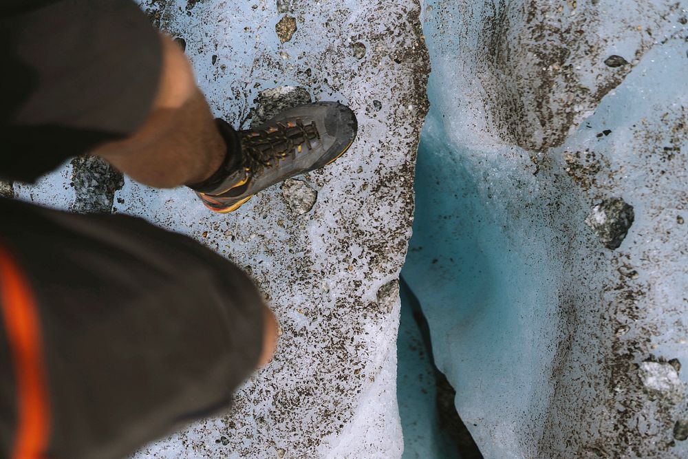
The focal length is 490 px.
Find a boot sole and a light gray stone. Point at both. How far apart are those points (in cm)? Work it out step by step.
Boot sole: pixel (248, 197), depth ≈ 81.3 cm
Light gray stone: pixel (94, 184), depth ≈ 88.3 cm
Offset in the image plane ≈ 29.0 cm
Depth offset = 88.3 - 81.3 = 7.0 cm
Total distance = sqrt(offset in the image plane^2 + depth offset^2) = sqrt(29.0^2 + 7.0^2) = 29.8 cm
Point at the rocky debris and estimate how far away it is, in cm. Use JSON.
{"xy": [277, 102], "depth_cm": 84.6}
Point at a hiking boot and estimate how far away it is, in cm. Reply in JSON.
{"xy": [281, 151], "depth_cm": 80.1}
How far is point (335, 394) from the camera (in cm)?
84.5
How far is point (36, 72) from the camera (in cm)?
50.7
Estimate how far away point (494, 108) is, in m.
0.810
